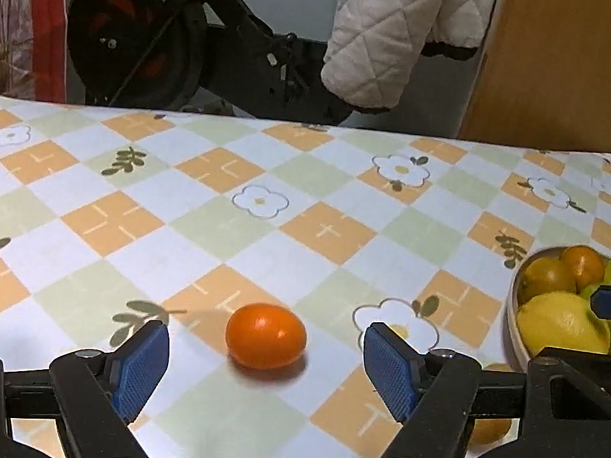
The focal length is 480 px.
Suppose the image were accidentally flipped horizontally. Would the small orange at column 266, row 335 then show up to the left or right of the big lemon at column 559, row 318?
right
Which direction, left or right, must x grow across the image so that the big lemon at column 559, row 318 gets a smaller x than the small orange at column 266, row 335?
left
